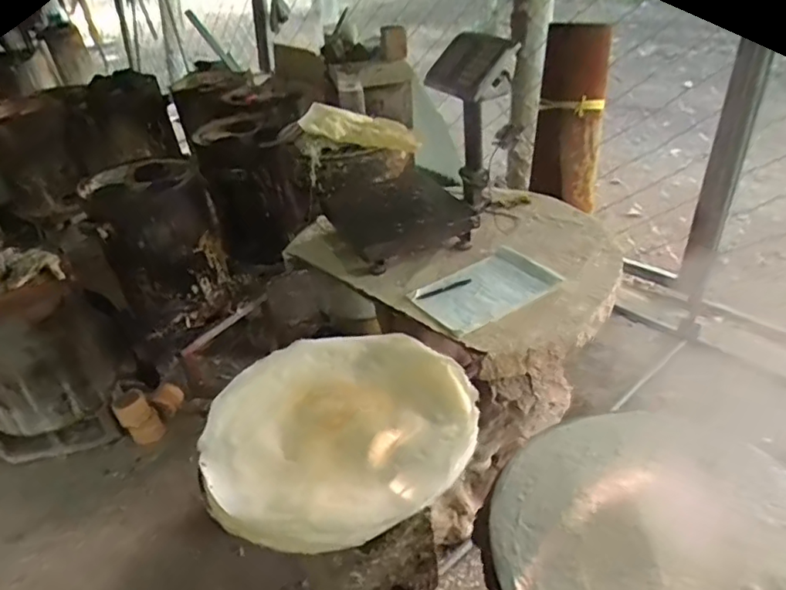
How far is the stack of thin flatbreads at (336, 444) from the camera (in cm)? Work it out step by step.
Edges: (196, 444), (476, 443)
Actual span ≈ 41.4 cm
Apparent span = √((476 - 196)² + (444 - 443)²) = 280 px
Focal length ≈ 570 px
Distance = focal length · actual span / apparent span = 570 · 41.4 / 280 = 84.3 cm
